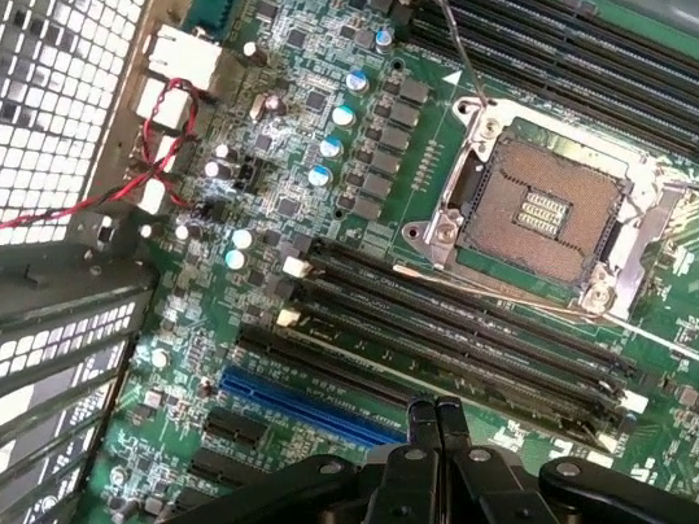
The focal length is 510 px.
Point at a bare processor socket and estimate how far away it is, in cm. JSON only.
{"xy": [541, 210], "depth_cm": 21.5}
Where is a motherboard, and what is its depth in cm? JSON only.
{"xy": [309, 114], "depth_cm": 21.4}
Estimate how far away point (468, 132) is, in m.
0.209
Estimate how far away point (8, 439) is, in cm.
16.2
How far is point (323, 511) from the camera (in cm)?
9.5
